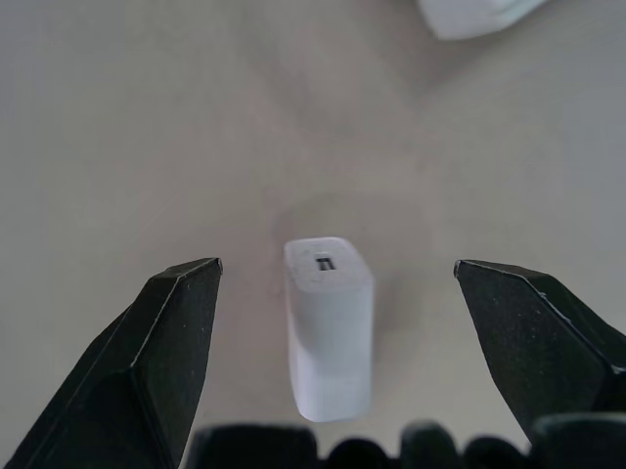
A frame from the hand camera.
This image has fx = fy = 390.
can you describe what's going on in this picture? a small white block with a dark mark on one end sits on a plain, pale surface, with a dark gripper jaw on either side of it. part of another white object shows at the top edge, and some dark rounded shapes run along the bottom.
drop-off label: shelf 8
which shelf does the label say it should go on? shelf 8
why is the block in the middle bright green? it's white, not green
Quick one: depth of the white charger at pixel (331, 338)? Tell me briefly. It's 10.6 centimeters away.
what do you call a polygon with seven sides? a seven-sided polygon is called a heptagon.
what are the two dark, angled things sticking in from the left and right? they're the jaws of the gripper.
